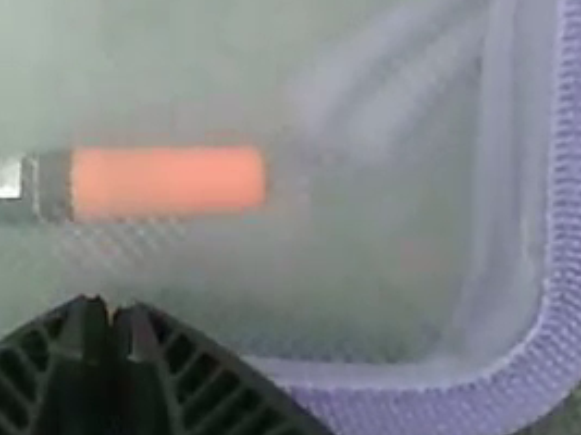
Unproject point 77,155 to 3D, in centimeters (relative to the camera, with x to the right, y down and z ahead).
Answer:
(-3.2, -0.9, 14.6)

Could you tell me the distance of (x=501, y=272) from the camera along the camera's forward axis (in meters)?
0.142

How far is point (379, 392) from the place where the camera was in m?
0.133

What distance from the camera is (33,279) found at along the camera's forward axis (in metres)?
0.143

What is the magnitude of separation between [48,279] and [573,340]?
0.073 metres

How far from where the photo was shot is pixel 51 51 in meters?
0.147

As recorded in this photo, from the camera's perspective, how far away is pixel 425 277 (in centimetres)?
14.6

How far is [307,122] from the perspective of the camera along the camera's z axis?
14.5cm

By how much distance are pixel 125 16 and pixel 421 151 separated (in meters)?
0.049

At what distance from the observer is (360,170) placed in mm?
145

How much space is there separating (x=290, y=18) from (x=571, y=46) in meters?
0.040

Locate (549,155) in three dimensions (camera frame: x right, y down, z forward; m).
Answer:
(0.034, -0.008, 0.135)

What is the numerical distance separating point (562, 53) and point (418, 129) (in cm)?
2.2

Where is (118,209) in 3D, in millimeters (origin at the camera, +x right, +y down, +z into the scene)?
(-26, -1, 145)

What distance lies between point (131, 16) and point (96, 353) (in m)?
0.056

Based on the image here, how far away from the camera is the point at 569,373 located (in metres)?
0.135

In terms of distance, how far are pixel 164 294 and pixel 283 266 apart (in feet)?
0.060

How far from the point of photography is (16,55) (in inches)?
5.77
